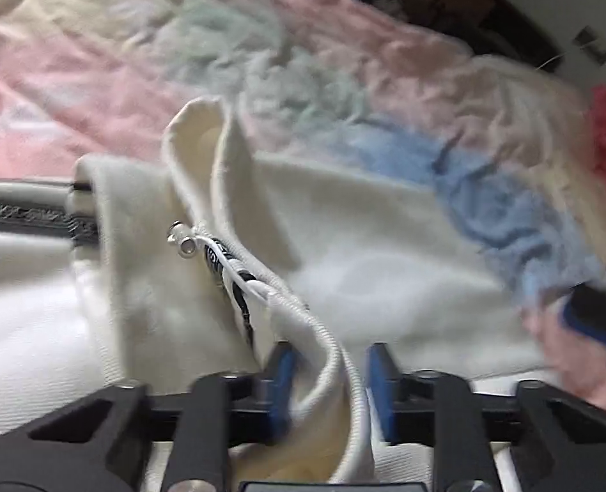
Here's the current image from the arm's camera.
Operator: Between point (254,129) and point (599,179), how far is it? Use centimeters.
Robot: roughly 89.9 centimeters
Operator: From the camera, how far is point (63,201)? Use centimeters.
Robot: Depth: 21.4 centimeters.
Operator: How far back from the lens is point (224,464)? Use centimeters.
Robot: Around 6.9 centimeters.
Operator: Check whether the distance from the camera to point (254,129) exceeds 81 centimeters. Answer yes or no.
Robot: no
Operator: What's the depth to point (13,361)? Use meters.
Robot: I'd estimate 0.149 meters.
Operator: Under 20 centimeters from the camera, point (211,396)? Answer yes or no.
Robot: yes
